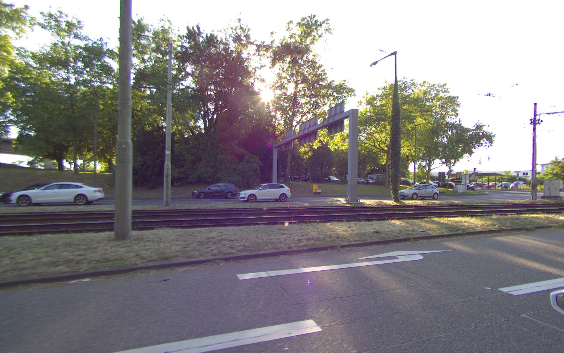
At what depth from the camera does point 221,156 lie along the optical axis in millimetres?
35869

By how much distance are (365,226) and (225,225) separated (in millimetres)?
3641

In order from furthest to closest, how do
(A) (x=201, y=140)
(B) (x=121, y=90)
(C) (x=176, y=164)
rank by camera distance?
(A) (x=201, y=140) → (C) (x=176, y=164) → (B) (x=121, y=90)

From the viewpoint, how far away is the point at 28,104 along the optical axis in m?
29.4

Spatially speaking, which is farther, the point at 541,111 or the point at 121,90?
the point at 541,111

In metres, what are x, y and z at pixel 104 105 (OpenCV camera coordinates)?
(-21.34, -8.31, 34.38)

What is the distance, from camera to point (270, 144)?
40.6 m

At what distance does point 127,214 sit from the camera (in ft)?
20.0

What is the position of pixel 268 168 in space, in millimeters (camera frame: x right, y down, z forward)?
(-2043, -1361, 38741)

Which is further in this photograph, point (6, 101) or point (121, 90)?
point (6, 101)

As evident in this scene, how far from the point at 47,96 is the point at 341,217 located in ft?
113

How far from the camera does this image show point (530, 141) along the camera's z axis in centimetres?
2530

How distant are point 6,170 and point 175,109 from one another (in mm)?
18269

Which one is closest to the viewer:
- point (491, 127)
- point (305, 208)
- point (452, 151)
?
point (305, 208)

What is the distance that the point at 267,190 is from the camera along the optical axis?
22700mm

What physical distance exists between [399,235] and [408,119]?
3541cm

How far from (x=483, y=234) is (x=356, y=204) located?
876 cm

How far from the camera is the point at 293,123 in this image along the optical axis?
128 ft

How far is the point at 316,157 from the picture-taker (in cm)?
6206

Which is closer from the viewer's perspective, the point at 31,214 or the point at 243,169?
the point at 31,214

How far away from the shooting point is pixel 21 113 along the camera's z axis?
2895 cm

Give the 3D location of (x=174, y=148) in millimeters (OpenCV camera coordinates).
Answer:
(-12467, -3267, 32913)

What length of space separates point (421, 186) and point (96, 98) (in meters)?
34.4
